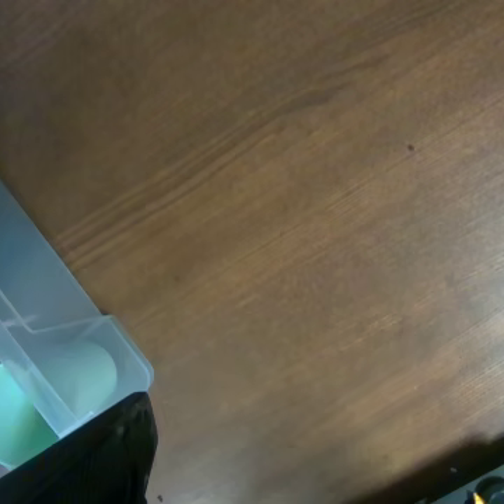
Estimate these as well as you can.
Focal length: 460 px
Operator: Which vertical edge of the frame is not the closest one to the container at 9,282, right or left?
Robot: Right
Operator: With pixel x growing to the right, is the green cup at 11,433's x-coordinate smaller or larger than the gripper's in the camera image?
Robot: Smaller
